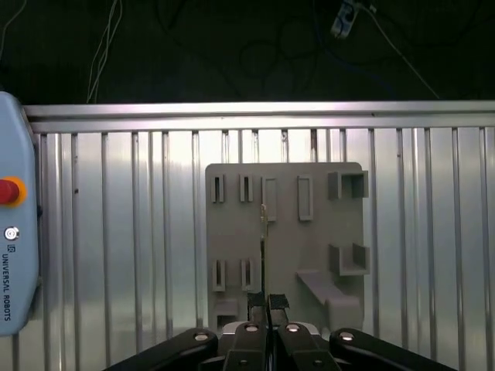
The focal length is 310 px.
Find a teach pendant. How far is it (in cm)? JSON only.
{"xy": [15, 247], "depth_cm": 36.3}
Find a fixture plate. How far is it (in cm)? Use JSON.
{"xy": [309, 233], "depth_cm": 40.3}
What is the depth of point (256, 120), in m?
0.412
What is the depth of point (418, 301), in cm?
41.5
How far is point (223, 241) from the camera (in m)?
0.399
